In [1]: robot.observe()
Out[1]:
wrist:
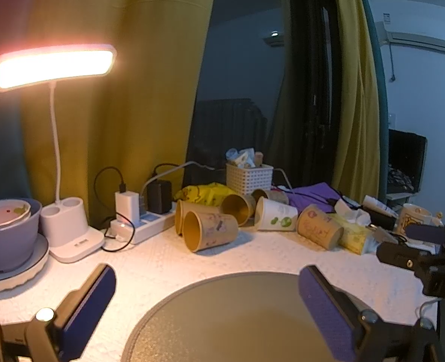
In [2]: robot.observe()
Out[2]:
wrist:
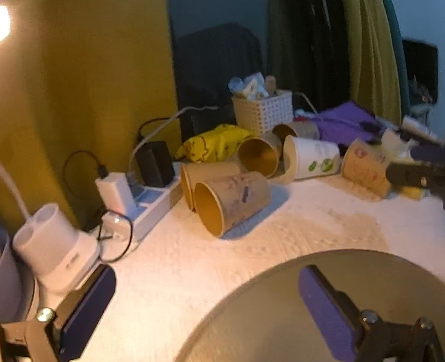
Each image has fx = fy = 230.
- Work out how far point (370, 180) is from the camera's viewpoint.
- approx. 11.2in
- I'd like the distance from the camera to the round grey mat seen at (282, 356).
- approx. 5.5in
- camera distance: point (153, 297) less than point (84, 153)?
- yes
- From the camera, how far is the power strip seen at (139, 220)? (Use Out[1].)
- approx. 16.2in
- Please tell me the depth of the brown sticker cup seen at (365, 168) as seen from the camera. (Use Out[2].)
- approx. 11.4in
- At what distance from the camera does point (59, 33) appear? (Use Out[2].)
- approx. 7.8in
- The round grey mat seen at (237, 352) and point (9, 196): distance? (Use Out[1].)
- approx. 16.7in
